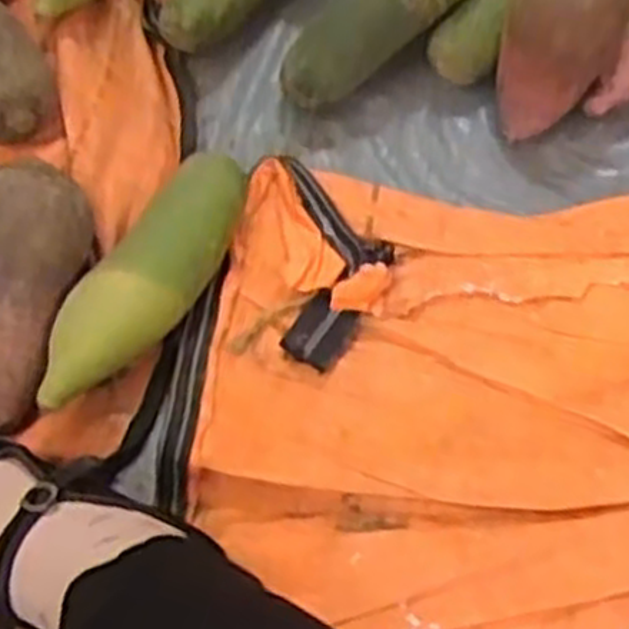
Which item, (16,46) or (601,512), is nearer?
(601,512)

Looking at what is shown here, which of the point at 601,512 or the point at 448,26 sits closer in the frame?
the point at 601,512

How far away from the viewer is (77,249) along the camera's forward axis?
66.7 centimetres

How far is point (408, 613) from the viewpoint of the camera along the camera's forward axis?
0.61 metres

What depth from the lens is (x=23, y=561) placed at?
538 mm

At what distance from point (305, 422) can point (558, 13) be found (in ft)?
1.00

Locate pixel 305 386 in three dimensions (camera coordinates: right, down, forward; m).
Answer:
(-0.006, 0.047, 0.676)

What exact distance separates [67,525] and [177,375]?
169 millimetres

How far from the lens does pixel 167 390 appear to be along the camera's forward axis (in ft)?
2.26

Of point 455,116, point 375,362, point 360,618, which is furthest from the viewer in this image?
point 455,116

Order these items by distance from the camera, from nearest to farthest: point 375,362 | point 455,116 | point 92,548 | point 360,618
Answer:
point 92,548
point 360,618
point 375,362
point 455,116

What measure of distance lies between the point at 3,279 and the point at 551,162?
37.6 centimetres

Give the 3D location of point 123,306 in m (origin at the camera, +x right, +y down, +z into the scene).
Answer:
(-0.118, -0.005, 0.647)

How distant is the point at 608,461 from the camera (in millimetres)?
646

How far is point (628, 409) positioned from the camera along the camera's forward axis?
66.0 cm

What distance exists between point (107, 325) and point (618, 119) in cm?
38.6

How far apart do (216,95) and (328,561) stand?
1.150ft

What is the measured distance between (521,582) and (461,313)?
17.9 cm

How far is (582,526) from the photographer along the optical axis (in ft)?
2.06

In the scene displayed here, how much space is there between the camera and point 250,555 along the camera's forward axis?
625mm

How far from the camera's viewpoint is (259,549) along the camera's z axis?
627 millimetres

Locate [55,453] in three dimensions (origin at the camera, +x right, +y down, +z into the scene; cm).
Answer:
(-16.2, 8.7, 65.2)

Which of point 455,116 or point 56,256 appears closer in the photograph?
point 56,256
